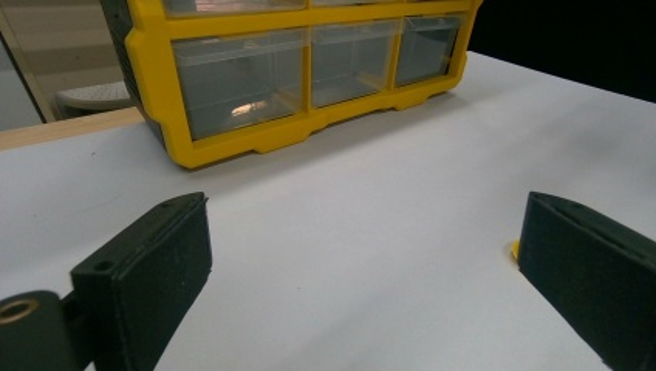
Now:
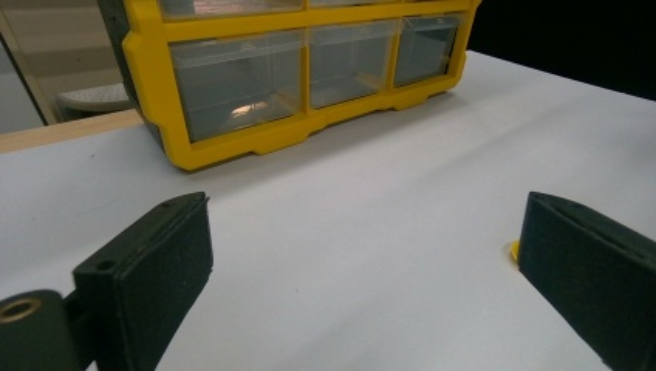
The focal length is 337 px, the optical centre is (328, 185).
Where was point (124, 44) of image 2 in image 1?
[127, 41]
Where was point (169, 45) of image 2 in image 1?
[172, 42]
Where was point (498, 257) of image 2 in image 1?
[499, 256]
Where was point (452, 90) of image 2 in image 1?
[453, 90]
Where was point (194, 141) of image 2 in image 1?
[195, 139]
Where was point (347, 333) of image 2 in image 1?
[348, 331]
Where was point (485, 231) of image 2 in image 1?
[485, 230]
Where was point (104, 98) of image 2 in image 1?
[103, 96]
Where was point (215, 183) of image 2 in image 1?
[216, 181]
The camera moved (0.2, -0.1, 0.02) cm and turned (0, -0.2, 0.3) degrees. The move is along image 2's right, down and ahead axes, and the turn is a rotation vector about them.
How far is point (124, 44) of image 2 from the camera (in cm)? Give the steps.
Match in image 1: (127, 41)
Lens distortion: small
Corrected for the turn = (127, 41) rotated by (0, 0.2, -0.3) degrees = (128, 42)
Disparity in x = 128 − 124 = 4 px, too small to triangulate
Depth ≈ 21.7 cm
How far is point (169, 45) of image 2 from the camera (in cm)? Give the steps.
Match in image 1: (172, 42)
Lens distortion: small
Corrected for the turn = (172, 42) rotated by (0, 0.2, -0.3) degrees = (173, 43)
Disparity in x = 173 − 169 = 4 px, too small to triangulate
Depth ≈ 22.7 cm
